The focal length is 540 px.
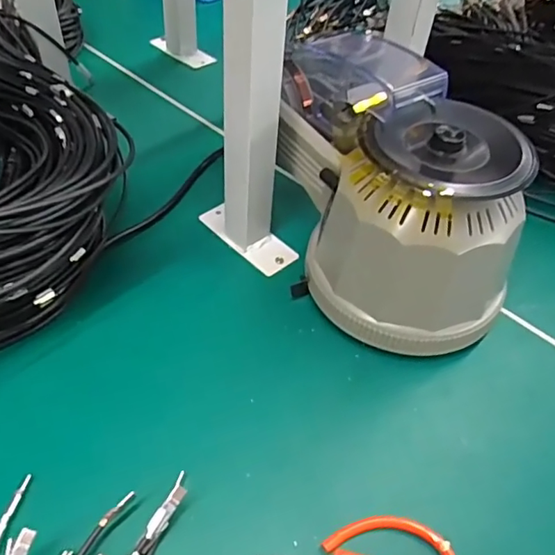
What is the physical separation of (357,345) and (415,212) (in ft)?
0.40

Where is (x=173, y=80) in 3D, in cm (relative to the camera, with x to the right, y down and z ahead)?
(-13.3, -25.2, 68.7)

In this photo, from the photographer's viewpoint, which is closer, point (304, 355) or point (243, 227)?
point (304, 355)

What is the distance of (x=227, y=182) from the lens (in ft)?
1.47

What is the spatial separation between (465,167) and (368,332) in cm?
13.7

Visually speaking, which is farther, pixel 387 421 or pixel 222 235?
pixel 222 235

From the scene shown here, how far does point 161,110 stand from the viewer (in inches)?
25.59

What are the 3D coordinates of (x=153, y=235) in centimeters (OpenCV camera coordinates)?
(-11.2, -3.8, 48.3)

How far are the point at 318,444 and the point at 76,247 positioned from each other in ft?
0.81

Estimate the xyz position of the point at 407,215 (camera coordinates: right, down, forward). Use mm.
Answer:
(85, -40, 352)

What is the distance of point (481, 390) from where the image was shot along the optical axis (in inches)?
16.25

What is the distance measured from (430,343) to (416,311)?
0.03 metres

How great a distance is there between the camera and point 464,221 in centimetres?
34.8

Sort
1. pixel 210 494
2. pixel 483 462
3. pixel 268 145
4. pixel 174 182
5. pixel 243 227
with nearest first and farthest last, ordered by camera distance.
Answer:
1. pixel 210 494
2. pixel 483 462
3. pixel 268 145
4. pixel 243 227
5. pixel 174 182

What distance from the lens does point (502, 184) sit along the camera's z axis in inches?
13.59

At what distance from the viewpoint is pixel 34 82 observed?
0.42 metres

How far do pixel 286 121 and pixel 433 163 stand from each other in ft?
0.48

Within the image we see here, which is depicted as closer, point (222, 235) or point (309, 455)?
point (309, 455)

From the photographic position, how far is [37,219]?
0.33 metres

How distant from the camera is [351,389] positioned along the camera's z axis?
39.8cm

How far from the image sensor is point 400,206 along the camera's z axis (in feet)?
1.16

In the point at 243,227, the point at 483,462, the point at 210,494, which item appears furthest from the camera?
the point at 243,227

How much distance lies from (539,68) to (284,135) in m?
0.27
